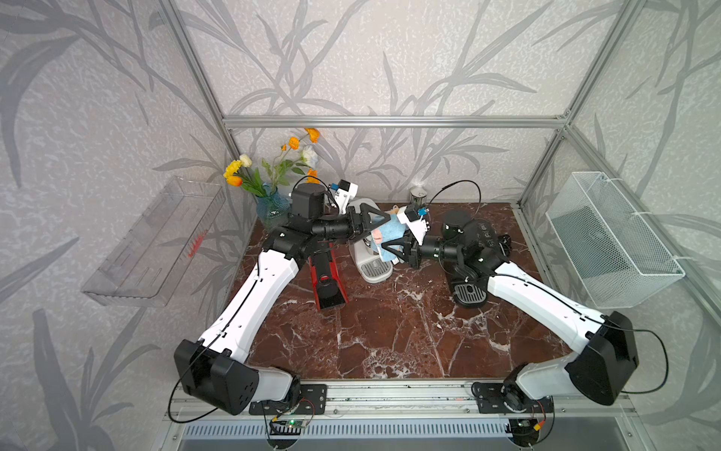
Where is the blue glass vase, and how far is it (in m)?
(269, 207), 1.051 m
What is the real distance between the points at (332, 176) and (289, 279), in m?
0.732
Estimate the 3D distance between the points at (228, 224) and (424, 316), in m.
0.793
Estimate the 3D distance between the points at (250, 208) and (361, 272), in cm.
59.7
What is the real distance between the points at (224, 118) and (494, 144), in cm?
98.3
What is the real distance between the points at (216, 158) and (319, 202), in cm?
62.9
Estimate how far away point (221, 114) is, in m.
0.942
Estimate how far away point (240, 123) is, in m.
0.957
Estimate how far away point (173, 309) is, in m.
0.770
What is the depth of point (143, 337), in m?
0.673
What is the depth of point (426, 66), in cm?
85.3
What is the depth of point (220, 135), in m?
0.977
